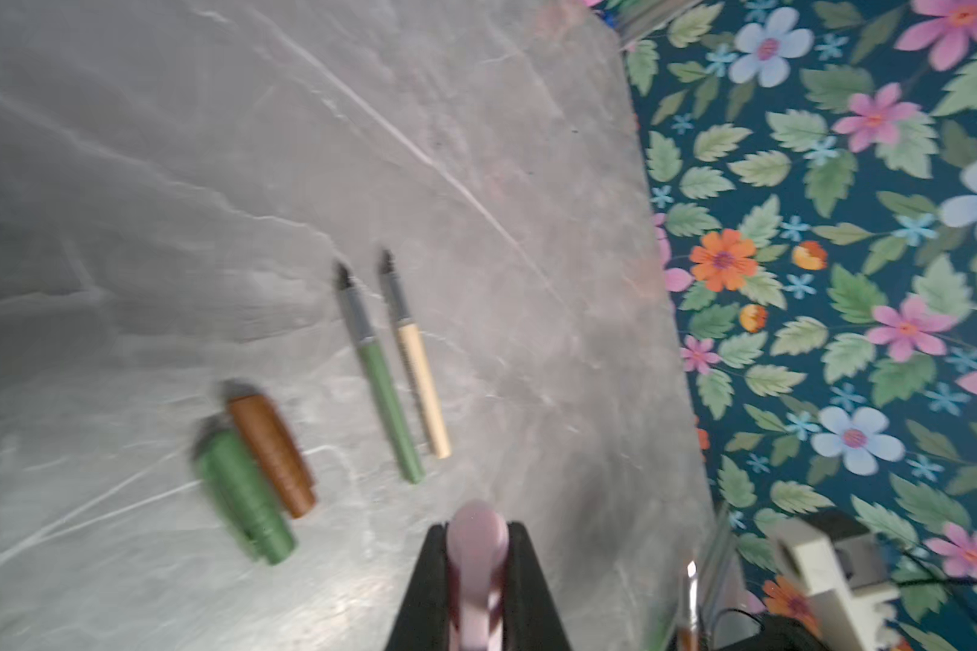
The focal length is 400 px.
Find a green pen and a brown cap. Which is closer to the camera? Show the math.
Green pen: at (361, 331), depth ≈ 21.9 cm
Brown cap: at (260, 426), depth ≈ 17.3 cm
Compare the depths: 17.3 < 21.9
Answer: brown cap
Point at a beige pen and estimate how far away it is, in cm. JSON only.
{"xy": [410, 336], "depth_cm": 24.1}
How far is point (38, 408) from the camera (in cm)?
13.6
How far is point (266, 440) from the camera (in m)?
0.17
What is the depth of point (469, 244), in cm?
30.2
